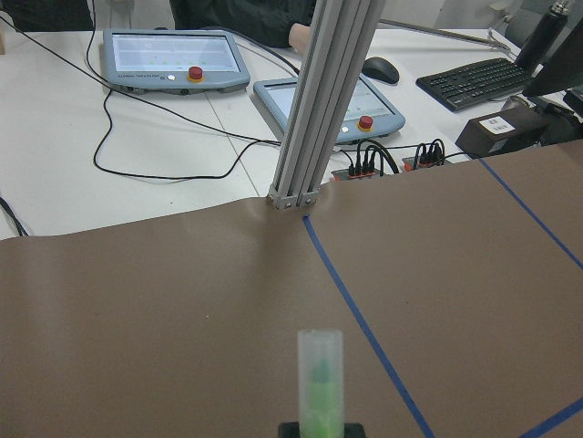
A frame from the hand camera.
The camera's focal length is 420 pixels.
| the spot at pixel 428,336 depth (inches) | 20.3 |
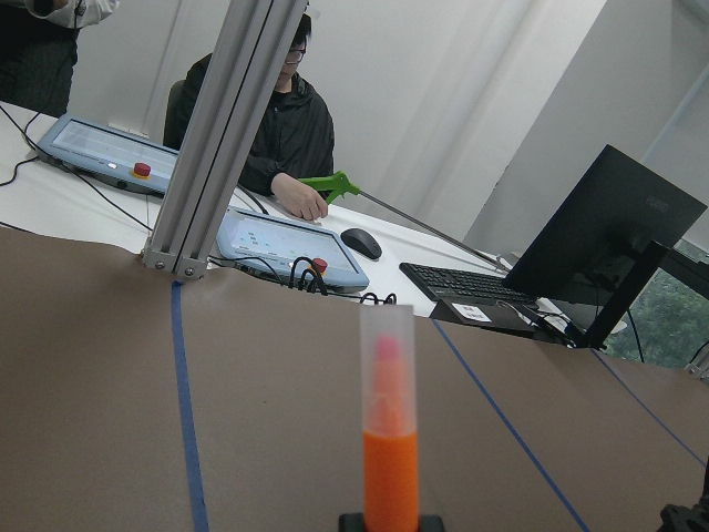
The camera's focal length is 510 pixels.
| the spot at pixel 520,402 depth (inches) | 27.5 |
